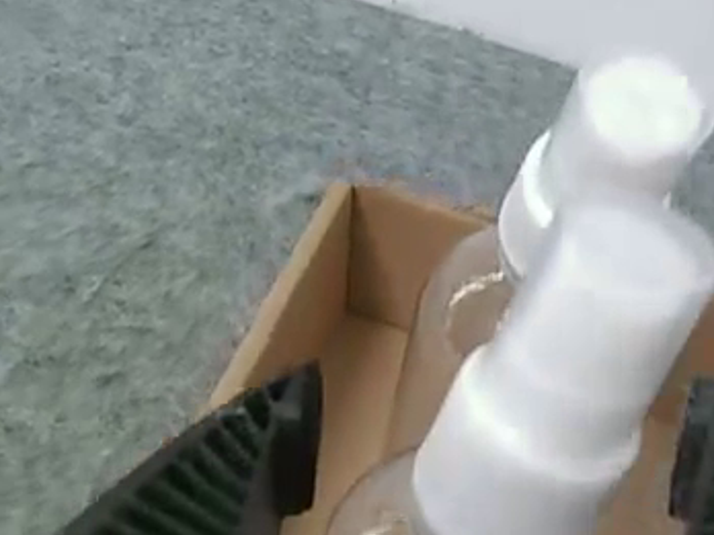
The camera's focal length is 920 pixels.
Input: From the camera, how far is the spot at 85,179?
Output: Approximately 29.6 cm.
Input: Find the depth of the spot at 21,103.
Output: Approximately 31.4 cm.
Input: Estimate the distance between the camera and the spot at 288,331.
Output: Approximately 22.3 cm.
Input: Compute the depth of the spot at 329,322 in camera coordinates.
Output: Approximately 26.4 cm.
